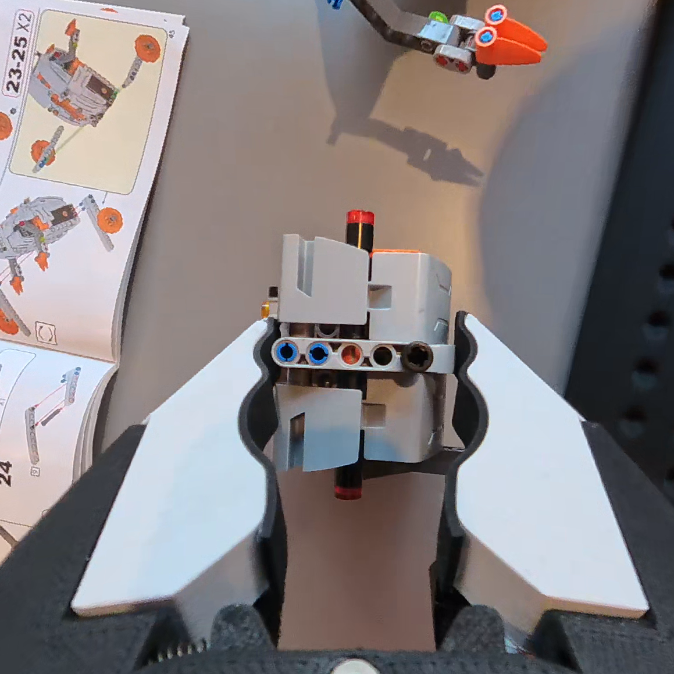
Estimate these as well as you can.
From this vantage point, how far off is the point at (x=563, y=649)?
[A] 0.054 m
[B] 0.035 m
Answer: [A] 0.054 m
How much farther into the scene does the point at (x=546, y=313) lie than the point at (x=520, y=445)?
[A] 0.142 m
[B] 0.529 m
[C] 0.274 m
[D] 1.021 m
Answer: [A] 0.142 m
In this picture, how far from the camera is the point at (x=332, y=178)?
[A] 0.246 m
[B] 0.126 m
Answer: [A] 0.246 m
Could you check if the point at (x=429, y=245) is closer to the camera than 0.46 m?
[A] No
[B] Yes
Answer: [B] Yes
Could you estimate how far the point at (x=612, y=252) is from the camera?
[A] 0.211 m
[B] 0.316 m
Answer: [A] 0.211 m
